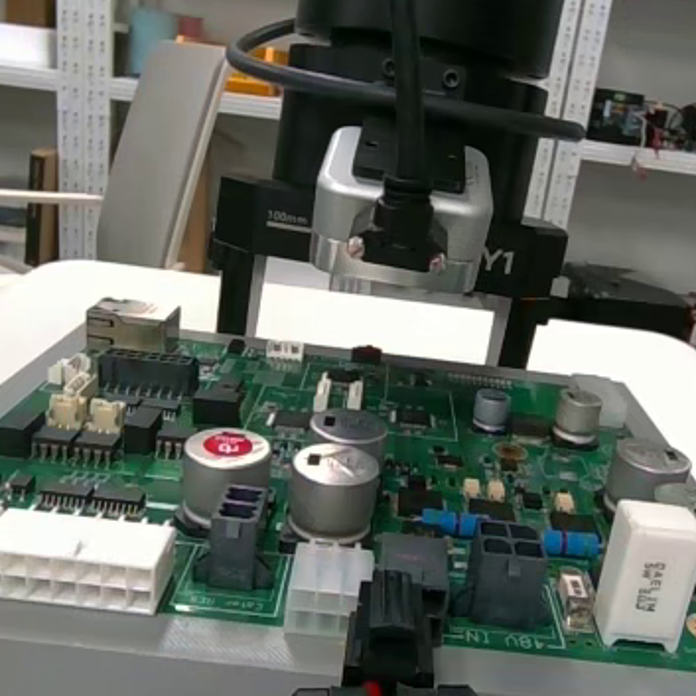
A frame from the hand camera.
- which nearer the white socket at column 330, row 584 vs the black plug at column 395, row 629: The black plug
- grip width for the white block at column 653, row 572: 1.7 cm
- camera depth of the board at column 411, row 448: 21.2 cm
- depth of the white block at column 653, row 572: 13.7 cm
